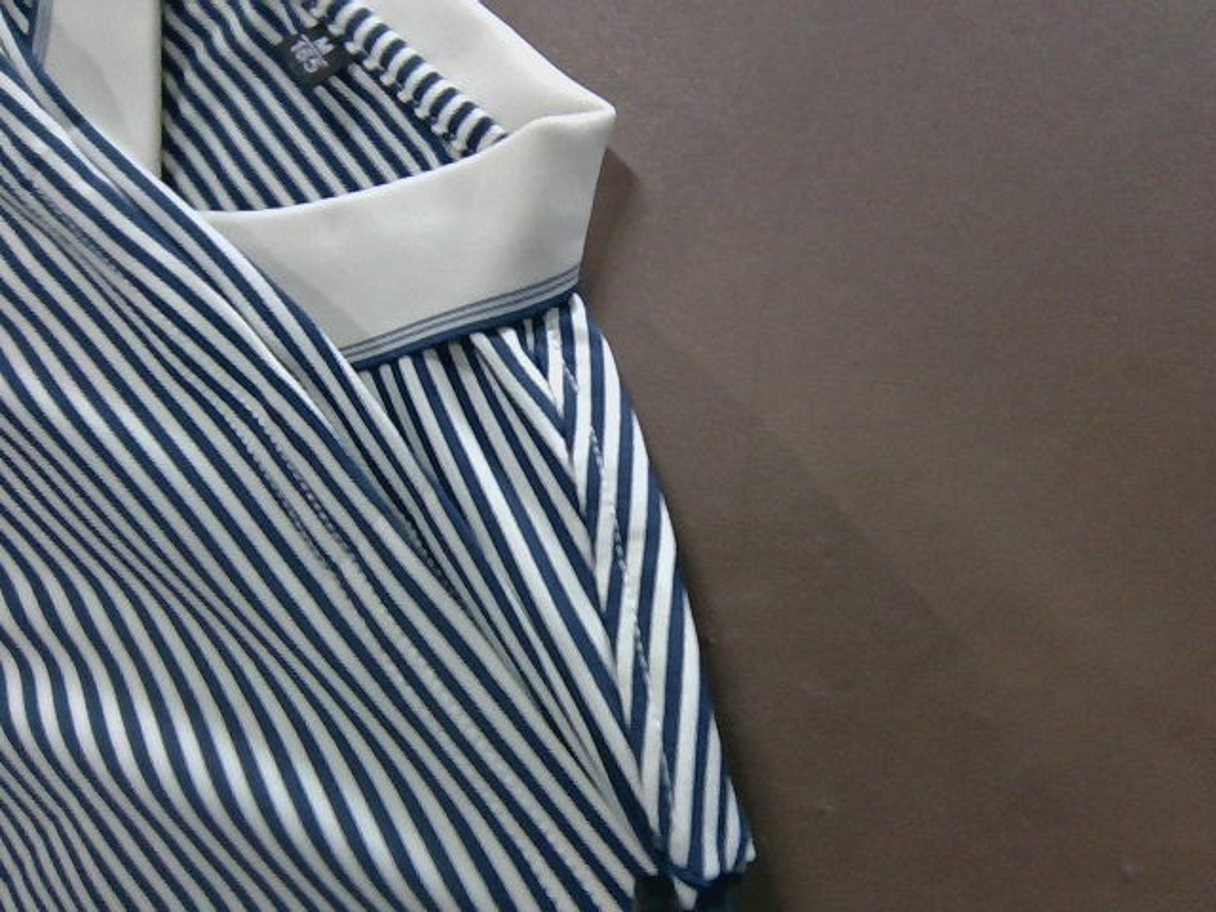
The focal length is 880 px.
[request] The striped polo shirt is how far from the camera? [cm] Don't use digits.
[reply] Nineteen centimetres.
